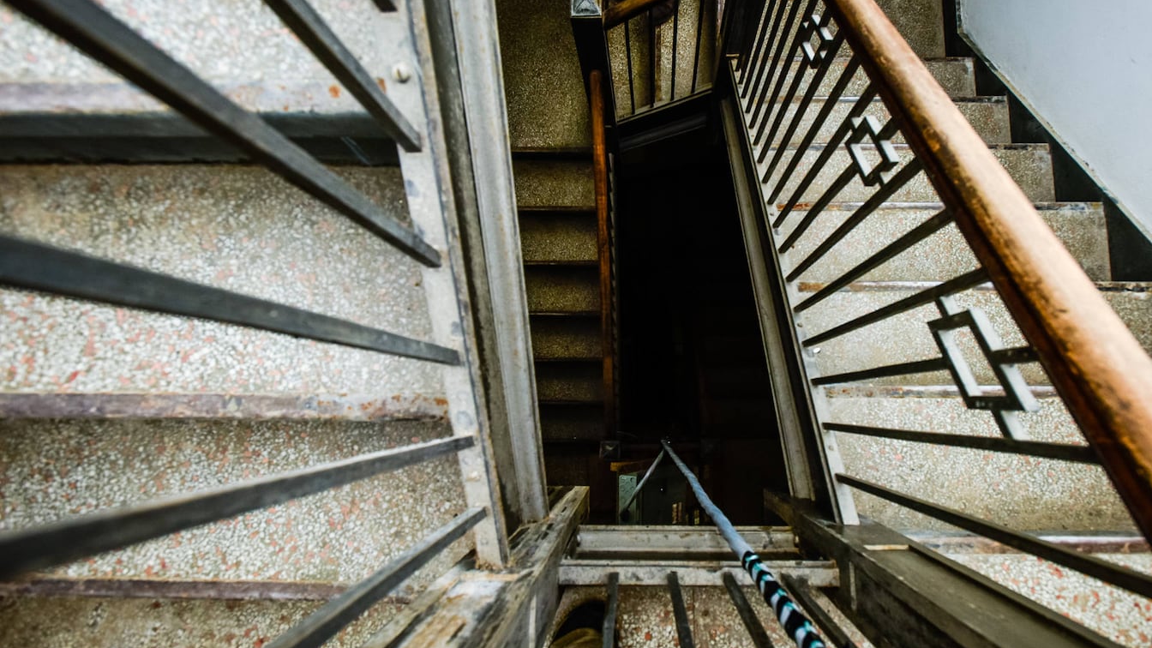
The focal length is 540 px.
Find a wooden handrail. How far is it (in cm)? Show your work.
Position in the image: (602, 245)
Edges: (594, 70), (612, 437)
Size in the image = sqrt((612 - 594)**2 + (437 - 70)**2) = 367 px
Actual size ~ 156.6 cm
Distance = focal length * actual size / size in the image = 540 * 156.6 / 367 = 230.4 cm
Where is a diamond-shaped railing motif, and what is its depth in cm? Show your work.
Position in the image: (994, 359)
Edges: (940, 299), (1026, 436)
Size in the image = sqrt((1026 - 940)**2 + (436 - 299)**2) = 162 px
Actual size ~ 24.8 cm
Distance = focal length * actual size / size in the image = 540 * 24.8 / 162 = 82.7 cm
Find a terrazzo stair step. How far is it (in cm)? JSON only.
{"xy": [921, 344], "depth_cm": 152.3}
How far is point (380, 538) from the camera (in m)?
1.111
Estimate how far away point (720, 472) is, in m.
2.985
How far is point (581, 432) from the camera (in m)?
2.902
